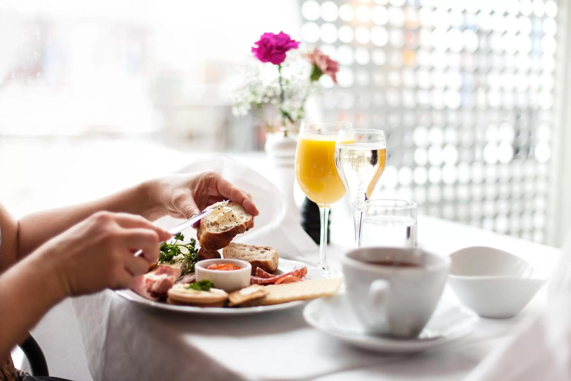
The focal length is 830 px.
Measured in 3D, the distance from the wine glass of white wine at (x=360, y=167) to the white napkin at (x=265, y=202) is 0.275m.
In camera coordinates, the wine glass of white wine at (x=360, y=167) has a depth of 1.067m.
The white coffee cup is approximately 0.090m in width.
